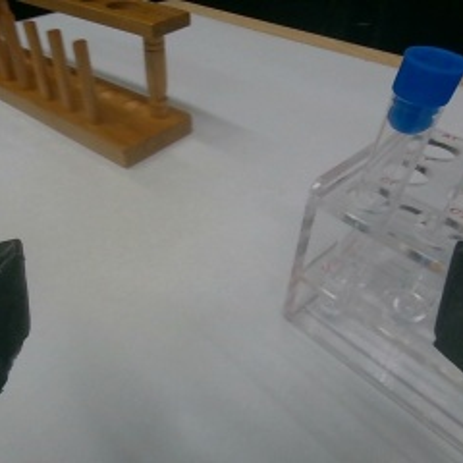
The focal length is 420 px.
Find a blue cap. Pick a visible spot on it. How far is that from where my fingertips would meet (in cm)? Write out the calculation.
Where the fingertips would meet: at (221, 255), depth ≈ 11.2 cm
Blue cap: at (435, 68), depth ≈ 10.6 cm
Forward = object depth - fingertip depth = 10.6 - 11.2 = -0.6 cm
Right of the fingertips ≈ 5.4 cm
Down from the fingertips ≈ -4.8 cm
Straight-line distance = sqrt(forward^2 + right^2 + down^2) = sqrt((-0.6)^2 + 5.4^2 + (-4.8)^2) = 7.2 cm
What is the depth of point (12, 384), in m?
0.17
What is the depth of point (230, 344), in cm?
18.1
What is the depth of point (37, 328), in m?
0.19
